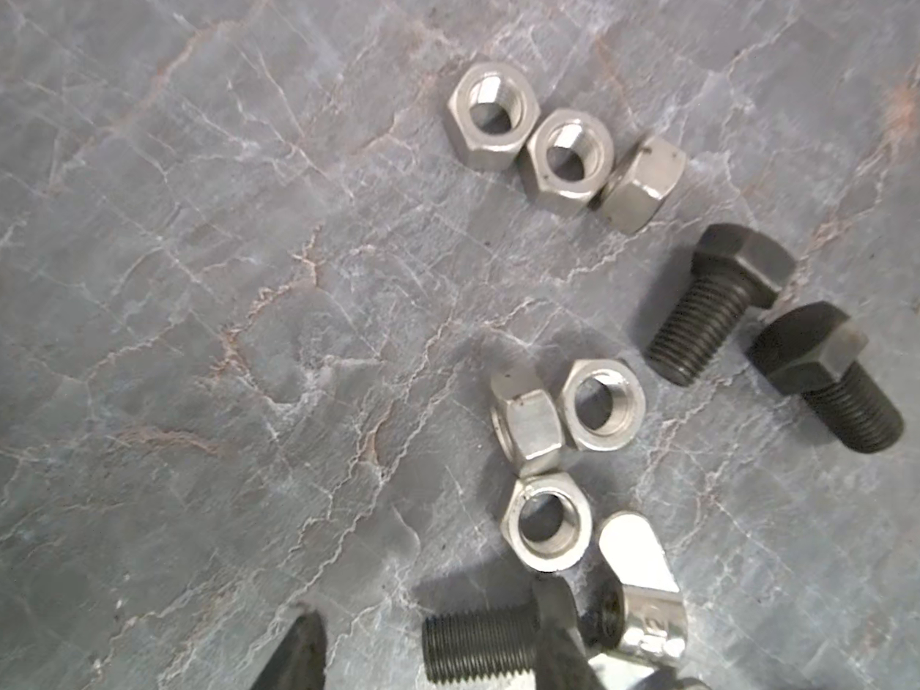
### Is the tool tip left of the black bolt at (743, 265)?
yes

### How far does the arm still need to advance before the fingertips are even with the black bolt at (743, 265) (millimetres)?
approximately 59 mm

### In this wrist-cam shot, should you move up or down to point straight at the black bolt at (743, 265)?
up

